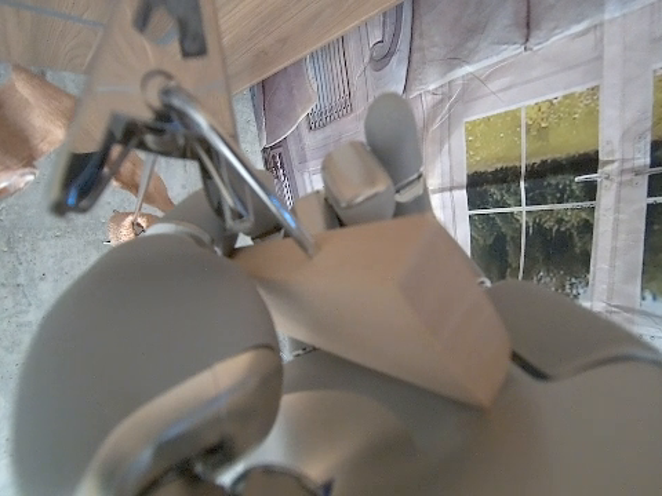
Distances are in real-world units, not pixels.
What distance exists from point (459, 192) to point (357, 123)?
0.253m

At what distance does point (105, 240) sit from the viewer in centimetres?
68.1

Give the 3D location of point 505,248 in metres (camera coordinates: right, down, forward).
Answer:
(0.252, 0.001, 0.454)

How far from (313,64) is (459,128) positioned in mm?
371

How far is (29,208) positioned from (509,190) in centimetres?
86.1

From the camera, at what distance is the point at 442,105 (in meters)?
0.502

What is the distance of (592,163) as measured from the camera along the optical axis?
1.231ft

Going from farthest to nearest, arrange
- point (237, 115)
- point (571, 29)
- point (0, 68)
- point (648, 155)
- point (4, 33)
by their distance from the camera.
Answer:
point (237, 115), point (0, 68), point (4, 33), point (571, 29), point (648, 155)

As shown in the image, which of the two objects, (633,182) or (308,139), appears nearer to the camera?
(633,182)

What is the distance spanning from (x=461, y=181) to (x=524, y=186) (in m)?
0.089

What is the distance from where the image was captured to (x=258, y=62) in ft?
2.188

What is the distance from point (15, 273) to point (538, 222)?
0.909m

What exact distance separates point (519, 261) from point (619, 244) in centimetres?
10.5

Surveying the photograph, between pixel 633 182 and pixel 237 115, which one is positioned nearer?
pixel 633 182

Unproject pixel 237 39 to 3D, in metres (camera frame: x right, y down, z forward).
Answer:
(-0.169, -0.347, 0.559)

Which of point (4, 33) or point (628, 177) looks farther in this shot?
point (4, 33)

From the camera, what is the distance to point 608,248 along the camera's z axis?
1.179 ft

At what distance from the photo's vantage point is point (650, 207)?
1.101 feet

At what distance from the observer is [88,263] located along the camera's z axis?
66.1 centimetres

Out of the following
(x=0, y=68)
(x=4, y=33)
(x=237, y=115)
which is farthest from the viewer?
(x=237, y=115)

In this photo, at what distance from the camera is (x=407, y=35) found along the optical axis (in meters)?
0.525

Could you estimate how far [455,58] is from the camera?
1.563 feet

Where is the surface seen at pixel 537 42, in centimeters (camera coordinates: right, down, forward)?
(25.9, -23.8, 40.1)
